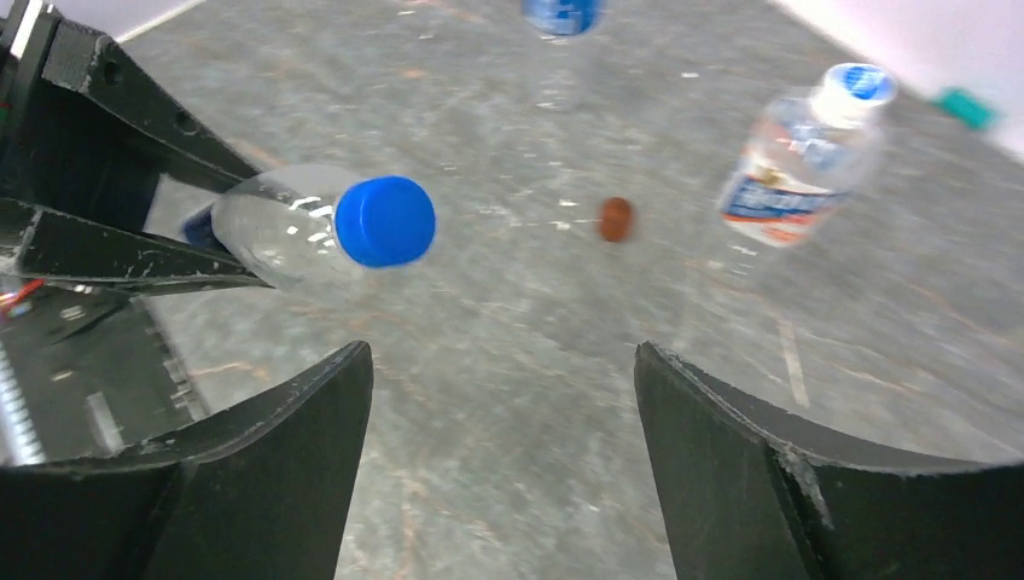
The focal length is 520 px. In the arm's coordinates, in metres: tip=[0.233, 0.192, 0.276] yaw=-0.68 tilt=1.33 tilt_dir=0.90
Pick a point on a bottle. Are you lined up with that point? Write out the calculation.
Bottle: at (318, 226)
Where the gripper would land if lowered straight down: (521, 466)
Gap right in the image ~ -0.068 m
Gap up in the image ~ 0.052 m
Image right, in the arm's axes = (cos(yaw), sin(yaw)) = (cos(-0.68), sin(-0.68)) = (0.778, -0.629)
Image up, in the arm's axes = (-sin(yaw), cos(yaw)) = (0.629, 0.778)
Move = gap right * image right + gap up * image up = -0.068 * (0.778, -0.629) + 0.052 * (0.629, 0.778) = (-0.020, 0.083) m
New position = tip + move = (0.233, 0.192) + (-0.020, 0.083) = (0.213, 0.275) m
Distance to move = sqrt((-0.020)**2 + 0.083**2) = 0.085 m
Lined up (within 0.02 m)? 0.085 >= 0.02, so no
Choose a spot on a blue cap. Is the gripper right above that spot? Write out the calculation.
Blue cap: at (385, 220)
Where the gripper would land if lowered straight down: (521, 466)
Gap right in the image ~ -0.037 m
Gap up in the image ~ 0.041 m
Image right, in the arm's axes = (cos(yaw), sin(yaw)) = (cos(-0.68), sin(-0.68)) = (0.778, -0.629)
Image up, in the arm's axes = (-sin(yaw), cos(yaw)) = (0.629, 0.778)
Move = gap right * image right + gap up * image up = -0.037 * (0.778, -0.629) + 0.041 * (0.629, 0.778) = (-0.003, 0.055) m
New position = tip + move = (0.233, 0.192) + (-0.003, 0.055) = (0.230, 0.247) m
Distance to move = sqrt((-0.003)**2 + 0.055**2) = 0.055 m
Lined up (within 0.02 m)? 0.055 >= 0.02, so no
